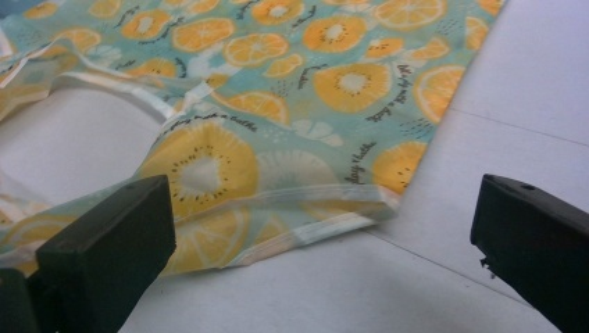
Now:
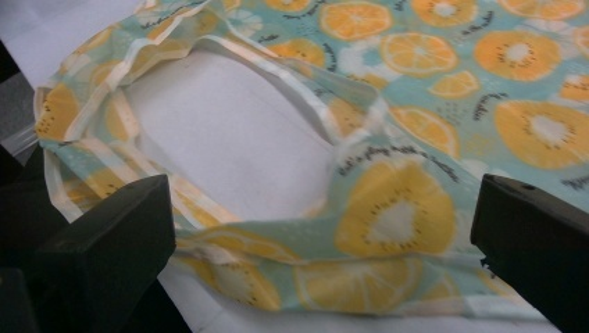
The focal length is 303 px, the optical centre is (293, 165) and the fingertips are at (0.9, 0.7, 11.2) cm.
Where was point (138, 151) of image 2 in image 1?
out of view
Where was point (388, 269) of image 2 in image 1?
[218, 224]
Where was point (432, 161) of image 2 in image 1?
[232, 120]
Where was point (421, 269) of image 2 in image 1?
[249, 216]
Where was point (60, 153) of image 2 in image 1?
out of view
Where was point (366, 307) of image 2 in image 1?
[203, 263]
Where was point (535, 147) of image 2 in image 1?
[344, 98]
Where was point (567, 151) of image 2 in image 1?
[365, 94]
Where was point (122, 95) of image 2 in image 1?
out of view
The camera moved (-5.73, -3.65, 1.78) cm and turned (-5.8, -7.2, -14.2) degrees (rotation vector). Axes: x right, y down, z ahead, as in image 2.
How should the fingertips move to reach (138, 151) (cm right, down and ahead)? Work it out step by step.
In image 1: out of view, so can't triangulate
Estimated depth ≈ 16.9 cm
Right of the camera = (x - centre x) × depth / focal length = (138 - 293) × 16.9 / 303 = -8.6 cm
Down from the camera = (y - centre y) × depth / focal length = (151 - 165) × 16.9 / 303 = -0.8 cm
From the fingertips = (right, down, depth) - fingertips = (-8.6, -0.8, 16.9) - (0.9, 0.7, 11.2) = (-9.5, -1.5, 5.7) cm
If I closed now, would that point be between the fingertips? no
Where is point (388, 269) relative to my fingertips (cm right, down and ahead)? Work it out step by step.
In image 1: (218, 224)
Lens distortion: small
Without the rotation = (218, 224) rotated by (5.8, 7.2, 14.2) degrees = (250, 177)
Disparity in x = 250 - 388 = -138 px
Pixels from centre = 250 - 293 = -43 px
Depth = (focal length × move right - pixels from centre × move ahead) / disparity = (303 × (-5.73) - (-43) × 1.78) / (-138) = (-1736.19 - (-76.54)) / (-138) = -1659.65 / (-138) = 12.0 cm
Right of the camera = (x - centre x) × depth / focal length = (388 - 293) × 12.0 / 303 = 3.8 cm
Down from the camera = (y - centre y) × depth / focal length = (269 - 165) × 12.0 / 303 = 4.1 cm
From the fingertips = (right, down, depth) - fingertips = (3.8, 4.1, 12.0) - (0.9, 0.7, 11.2) = (2.9, 3.4, 0.8) cm
If I closed now, would that point be between the fingertips? no
